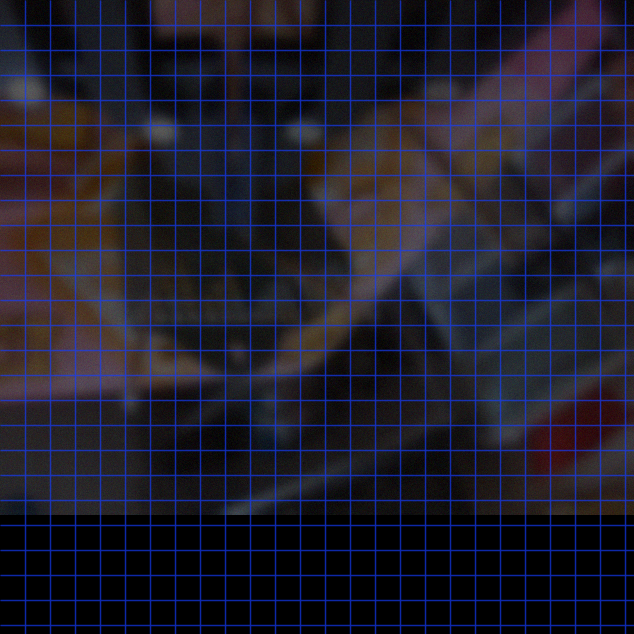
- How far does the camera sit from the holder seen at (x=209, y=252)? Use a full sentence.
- The distance from the camera to the holder seen at (x=209, y=252) is 11.4 in.
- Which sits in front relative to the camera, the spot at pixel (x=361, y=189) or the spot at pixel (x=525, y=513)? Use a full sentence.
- Between the spot at pixel (x=361, y=189) and the spot at pixel (x=525, y=513), the one closer to the camera is the spot at pixel (x=361, y=189).
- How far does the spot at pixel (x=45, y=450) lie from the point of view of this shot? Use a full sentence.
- The z-distance from the camera to the spot at pixel (x=45, y=450) is 47.4 in.
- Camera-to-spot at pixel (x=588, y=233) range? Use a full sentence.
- From the viewpoint of this photo, the spot at pixel (x=588, y=233) is 7.7 in away.
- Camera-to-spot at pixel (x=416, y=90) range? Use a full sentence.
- From the viewpoint of this photo, the spot at pixel (x=416, y=90) is 2.9 in away.
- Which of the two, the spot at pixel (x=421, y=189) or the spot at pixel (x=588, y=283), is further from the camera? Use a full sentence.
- Of the spot at pixel (x=421, y=189) and the spot at pixel (x=588, y=283), the more remote from the camera is the spot at pixel (x=588, y=283).
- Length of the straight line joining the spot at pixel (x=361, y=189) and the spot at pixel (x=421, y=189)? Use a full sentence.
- The distance of the spot at pixel (x=361, y=189) from the spot at pixel (x=421, y=189) is about 3.7 in.
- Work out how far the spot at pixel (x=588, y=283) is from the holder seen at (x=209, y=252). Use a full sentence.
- As the crow flies, the spot at pixel (x=588, y=283) to the holder seen at (x=209, y=252) is 33.4 in.
